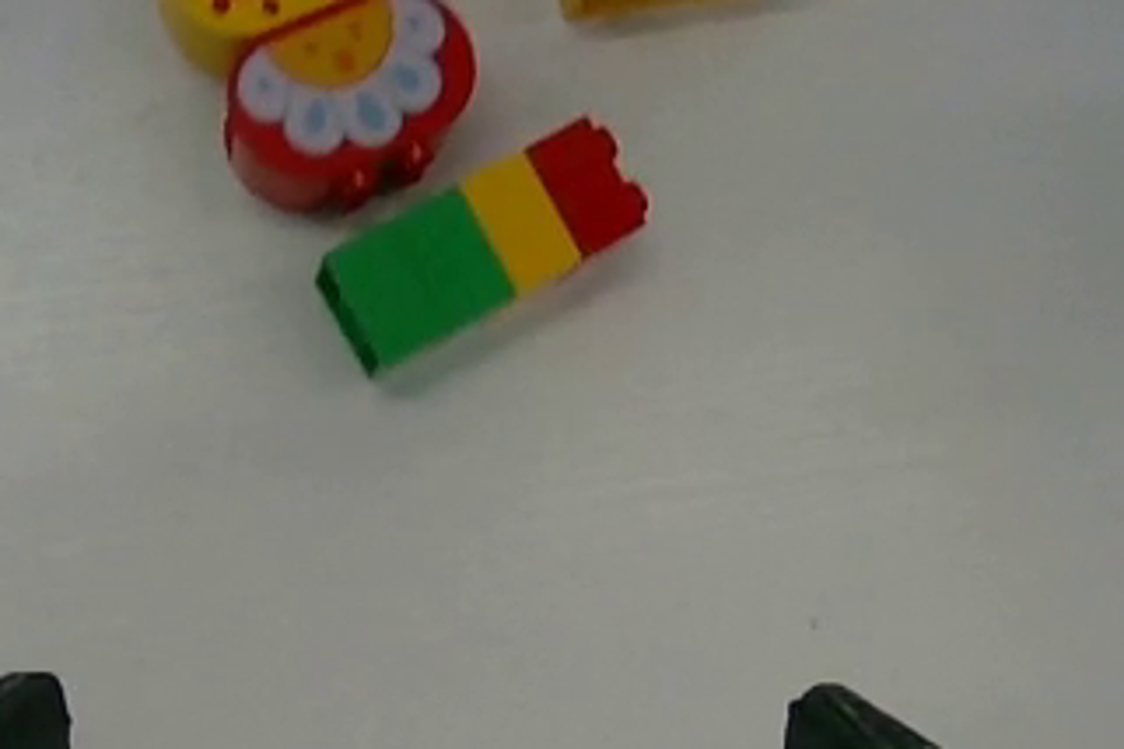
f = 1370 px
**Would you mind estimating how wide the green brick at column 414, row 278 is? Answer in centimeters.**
Close to 4.1 cm.

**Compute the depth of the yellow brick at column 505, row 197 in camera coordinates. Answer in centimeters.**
Roughly 33.8 cm.

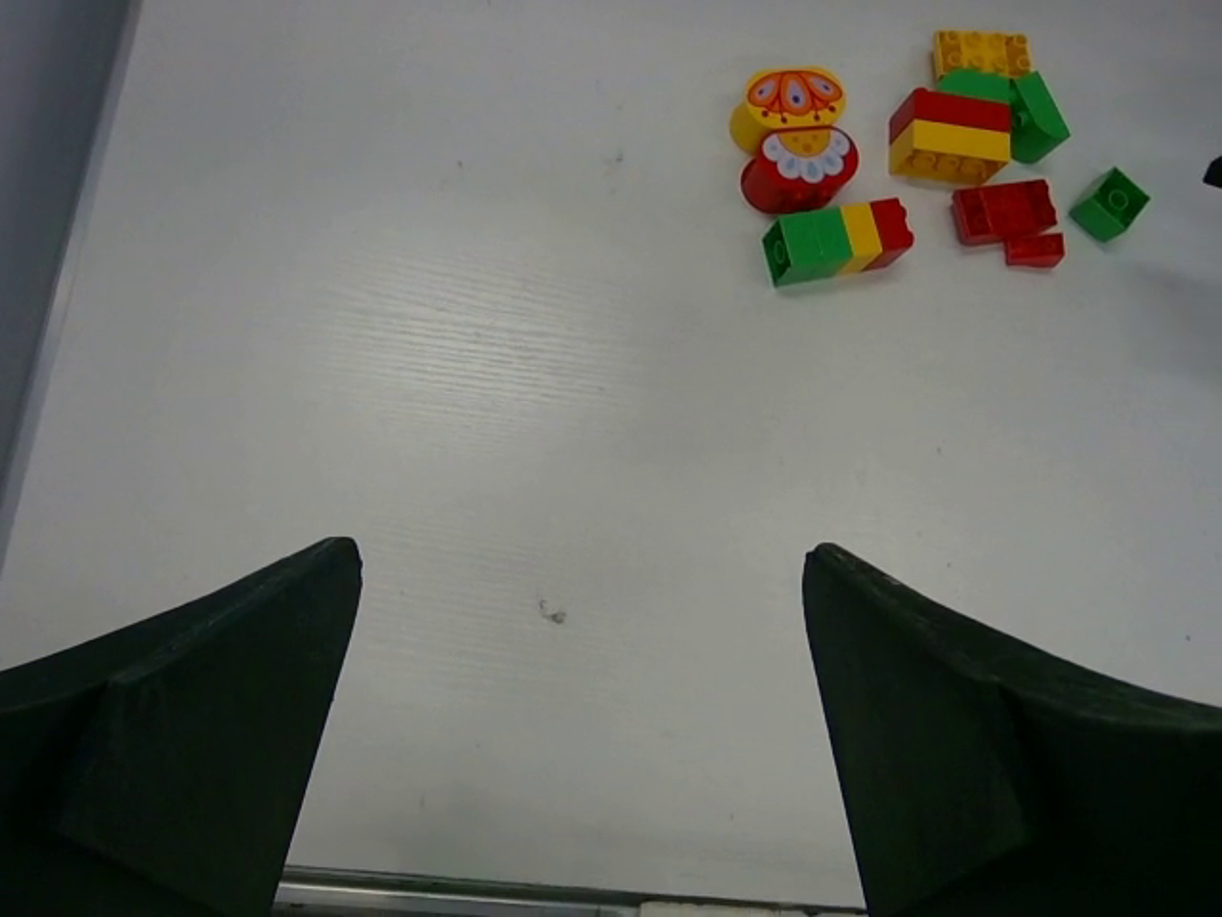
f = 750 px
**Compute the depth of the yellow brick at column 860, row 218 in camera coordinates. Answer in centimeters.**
Roughly 43.0 cm.

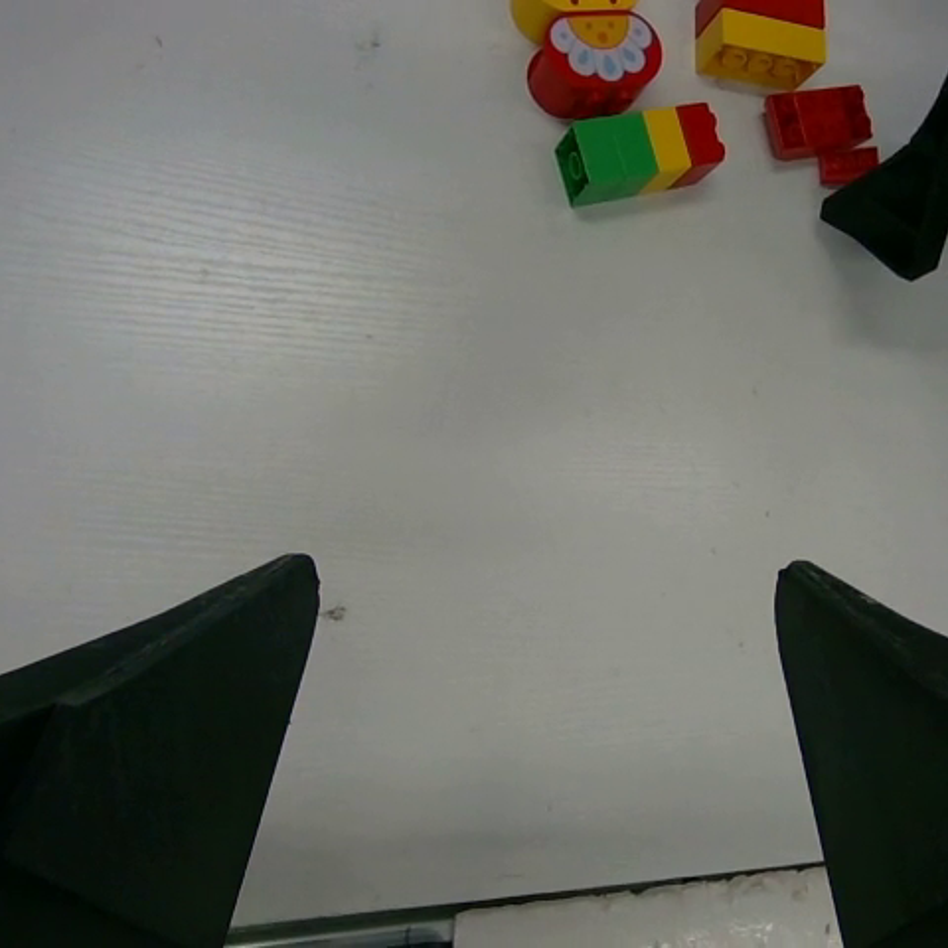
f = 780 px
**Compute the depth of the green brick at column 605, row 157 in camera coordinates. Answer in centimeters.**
Roughly 37.2 cm.

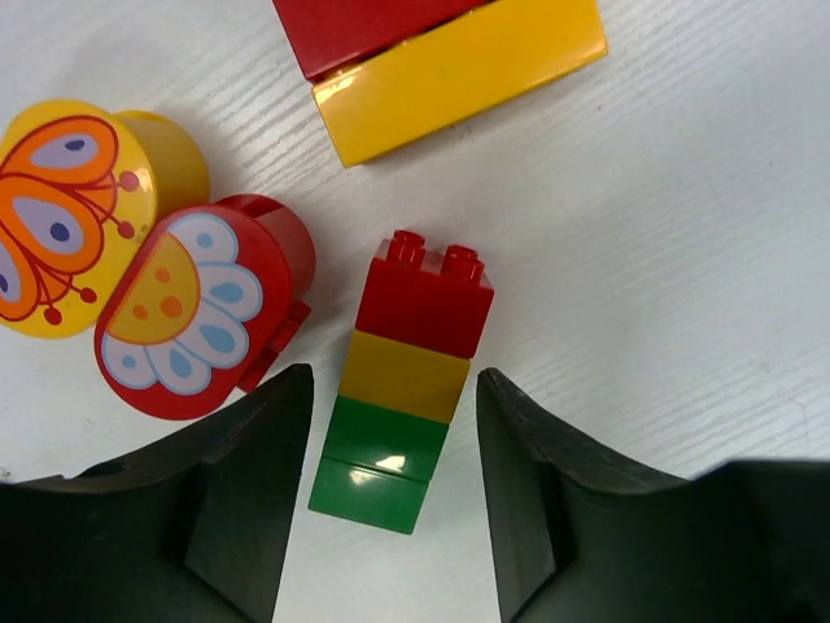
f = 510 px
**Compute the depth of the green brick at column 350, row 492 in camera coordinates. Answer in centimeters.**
Roughly 14.9 cm.

